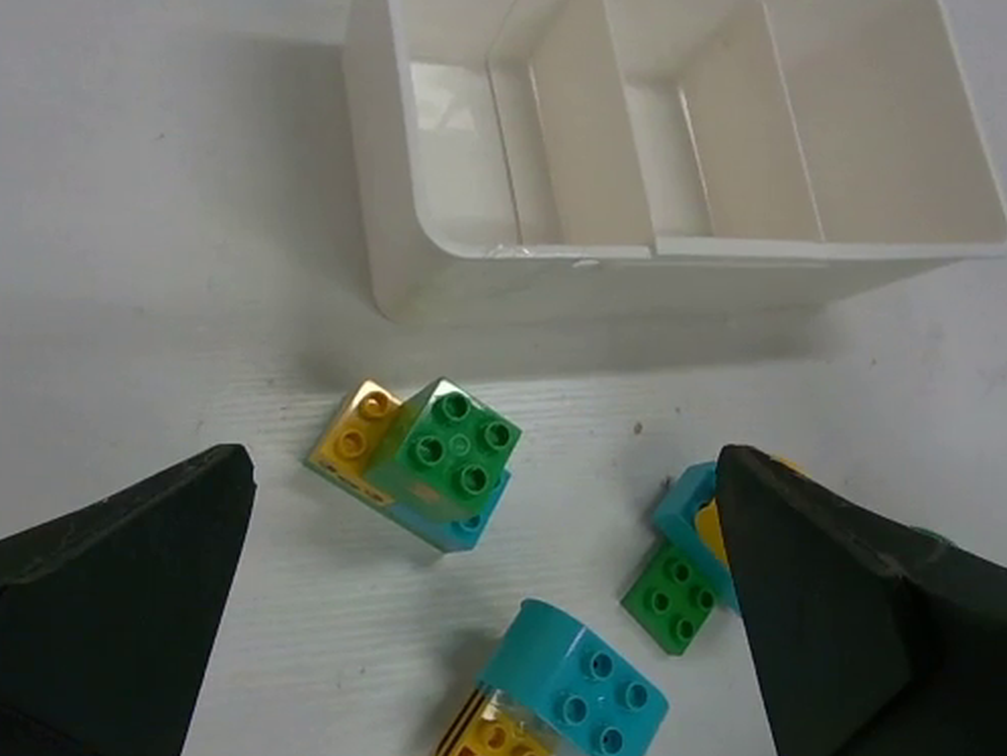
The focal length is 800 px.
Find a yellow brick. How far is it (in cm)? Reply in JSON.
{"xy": [343, 455], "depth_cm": 25.9}
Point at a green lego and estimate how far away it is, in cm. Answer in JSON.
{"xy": [671, 598], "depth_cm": 32.6}
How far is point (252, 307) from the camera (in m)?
0.29
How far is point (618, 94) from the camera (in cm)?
30.4
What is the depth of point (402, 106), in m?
0.23
